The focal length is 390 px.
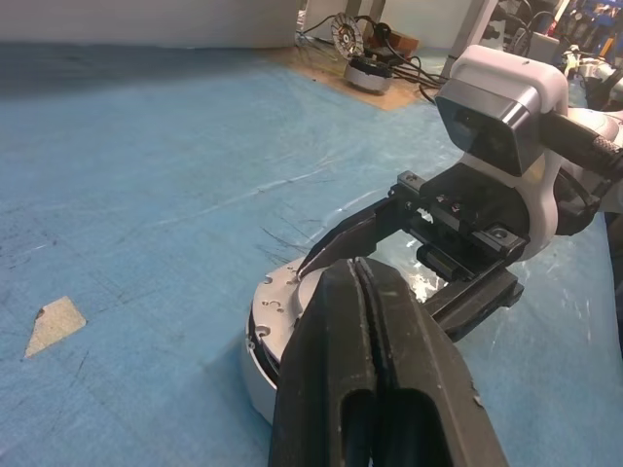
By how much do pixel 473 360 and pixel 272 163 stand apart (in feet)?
0.85

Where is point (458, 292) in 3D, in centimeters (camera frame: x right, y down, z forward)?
(6.3, 2.4, 16.2)

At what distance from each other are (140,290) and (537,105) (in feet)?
0.71

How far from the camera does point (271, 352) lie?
6.09 inches

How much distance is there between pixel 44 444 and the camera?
0.15 m

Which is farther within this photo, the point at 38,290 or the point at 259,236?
the point at 259,236

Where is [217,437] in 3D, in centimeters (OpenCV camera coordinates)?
(-4.0, 8.9, 16.7)

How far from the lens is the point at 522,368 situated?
23.7 cm

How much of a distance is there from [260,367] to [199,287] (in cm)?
9.1

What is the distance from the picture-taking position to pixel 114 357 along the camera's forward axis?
186 mm

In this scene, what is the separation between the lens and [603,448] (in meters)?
0.20

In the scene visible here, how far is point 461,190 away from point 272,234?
15.0cm

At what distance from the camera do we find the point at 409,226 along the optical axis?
0.712ft

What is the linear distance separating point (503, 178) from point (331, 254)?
0.298ft

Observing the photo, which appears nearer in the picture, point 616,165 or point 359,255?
point 616,165

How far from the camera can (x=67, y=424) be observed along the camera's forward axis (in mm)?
158

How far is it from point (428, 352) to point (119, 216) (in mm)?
263

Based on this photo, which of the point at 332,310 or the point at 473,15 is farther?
the point at 473,15

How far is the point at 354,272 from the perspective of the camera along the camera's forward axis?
88mm

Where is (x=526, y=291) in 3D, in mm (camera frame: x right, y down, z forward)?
(175, 45, 305)

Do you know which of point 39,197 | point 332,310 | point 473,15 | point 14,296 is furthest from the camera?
point 473,15

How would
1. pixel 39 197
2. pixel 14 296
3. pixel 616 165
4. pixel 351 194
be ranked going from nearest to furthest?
1. pixel 616 165
2. pixel 14 296
3. pixel 39 197
4. pixel 351 194

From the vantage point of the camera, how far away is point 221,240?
0.901 ft
